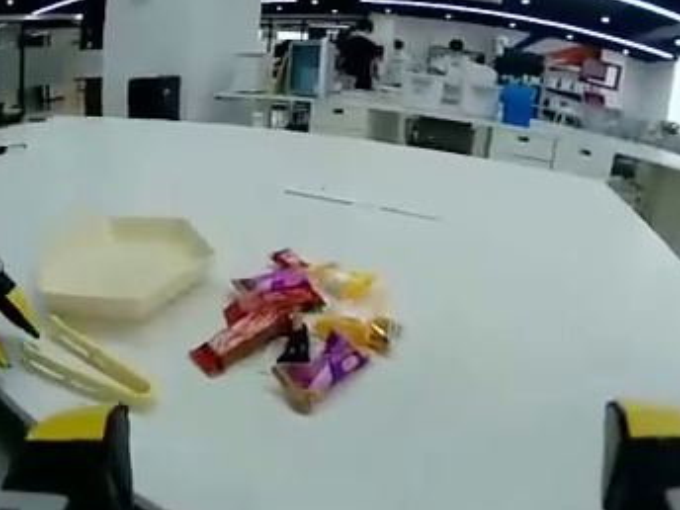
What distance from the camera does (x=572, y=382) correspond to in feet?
1.01

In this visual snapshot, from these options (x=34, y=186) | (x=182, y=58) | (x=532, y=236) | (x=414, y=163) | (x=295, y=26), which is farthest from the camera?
(x=295, y=26)

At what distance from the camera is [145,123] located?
1392 mm

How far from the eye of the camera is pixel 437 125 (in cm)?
322.2

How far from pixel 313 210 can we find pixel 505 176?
22.76 inches

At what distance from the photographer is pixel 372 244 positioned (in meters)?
0.55

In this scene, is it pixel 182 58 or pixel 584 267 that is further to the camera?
pixel 182 58

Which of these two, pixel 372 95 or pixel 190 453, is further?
pixel 372 95

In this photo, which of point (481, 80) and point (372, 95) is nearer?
point (481, 80)

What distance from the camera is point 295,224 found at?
1.968 ft

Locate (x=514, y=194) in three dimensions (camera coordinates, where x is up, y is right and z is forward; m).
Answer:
(0.127, 0.376, 0.831)

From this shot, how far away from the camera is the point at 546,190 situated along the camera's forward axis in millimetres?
891

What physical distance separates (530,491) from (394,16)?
19.764ft

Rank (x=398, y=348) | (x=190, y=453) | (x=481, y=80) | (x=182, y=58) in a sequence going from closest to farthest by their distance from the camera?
(x=190, y=453), (x=398, y=348), (x=481, y=80), (x=182, y=58)

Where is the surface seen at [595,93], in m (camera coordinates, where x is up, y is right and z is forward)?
(1.969, 3.185, 4.172)

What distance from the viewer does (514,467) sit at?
9.21 inches

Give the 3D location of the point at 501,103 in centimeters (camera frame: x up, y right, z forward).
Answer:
(94.9, 101.6, 235.9)

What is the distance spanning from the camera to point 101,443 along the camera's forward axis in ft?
0.26

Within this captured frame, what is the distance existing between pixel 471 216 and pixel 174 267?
0.48 metres

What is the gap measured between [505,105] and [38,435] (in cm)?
267.9

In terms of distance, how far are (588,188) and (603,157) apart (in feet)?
4.92

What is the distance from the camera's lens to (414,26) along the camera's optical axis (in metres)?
5.07

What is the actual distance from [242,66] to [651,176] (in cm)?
327.5
